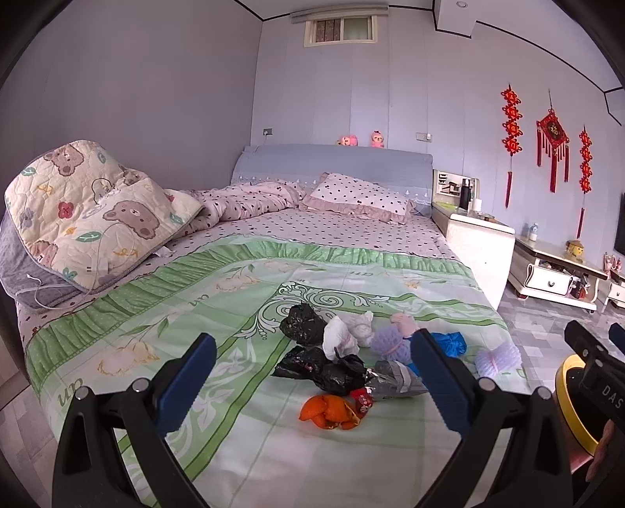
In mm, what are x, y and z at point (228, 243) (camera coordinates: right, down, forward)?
(-325, -45, 900)

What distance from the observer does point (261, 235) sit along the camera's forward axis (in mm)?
1014

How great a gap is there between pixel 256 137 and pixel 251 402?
9.500 feet

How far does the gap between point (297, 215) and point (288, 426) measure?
142.6cm

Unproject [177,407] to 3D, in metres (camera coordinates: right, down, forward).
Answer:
(-0.048, 0.053, 0.062)

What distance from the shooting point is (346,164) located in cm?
207.9

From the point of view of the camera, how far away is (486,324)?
1.319 feet

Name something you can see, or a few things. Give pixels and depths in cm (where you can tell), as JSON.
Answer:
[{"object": "polka-dot pillow", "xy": [358, 195], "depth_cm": 172.9}, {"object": "bear-print quilt", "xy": [89, 210]}, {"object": "grey foil packet", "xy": [395, 381], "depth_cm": 26.0}, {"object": "purple foam net", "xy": [389, 343]}, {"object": "small red wrapper", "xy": [362, 401], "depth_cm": 24.2}, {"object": "green bedspread", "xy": [154, 337], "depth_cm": 34.3}]

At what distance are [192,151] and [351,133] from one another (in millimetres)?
1565

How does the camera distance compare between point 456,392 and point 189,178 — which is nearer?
point 456,392

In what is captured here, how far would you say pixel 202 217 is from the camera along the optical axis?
1.13 meters

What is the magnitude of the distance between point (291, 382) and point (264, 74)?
3.19 m

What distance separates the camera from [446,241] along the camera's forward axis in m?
1.18

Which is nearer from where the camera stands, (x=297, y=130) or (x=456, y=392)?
(x=456, y=392)

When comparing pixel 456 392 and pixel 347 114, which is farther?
pixel 347 114

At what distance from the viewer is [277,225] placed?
1228 millimetres

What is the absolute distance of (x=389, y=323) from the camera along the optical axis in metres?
0.45

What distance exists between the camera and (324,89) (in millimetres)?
2192
